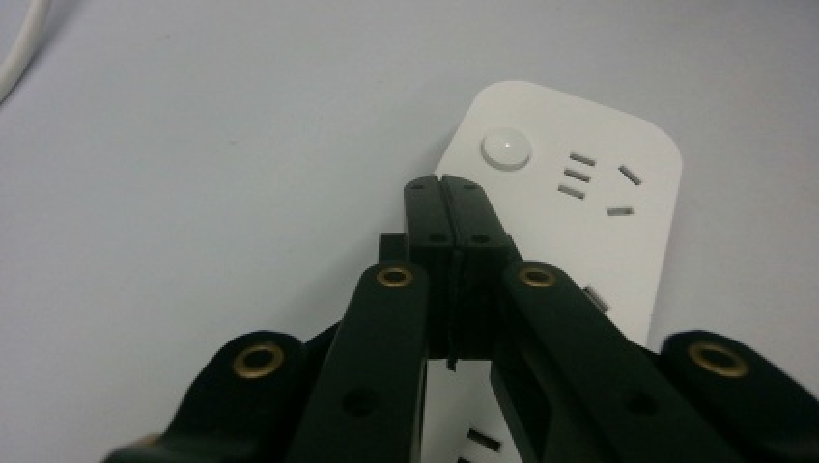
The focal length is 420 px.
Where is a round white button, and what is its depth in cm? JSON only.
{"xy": [507, 147], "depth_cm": 12.9}
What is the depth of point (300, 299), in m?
0.140
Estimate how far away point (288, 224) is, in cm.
15.4
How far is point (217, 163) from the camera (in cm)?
16.8
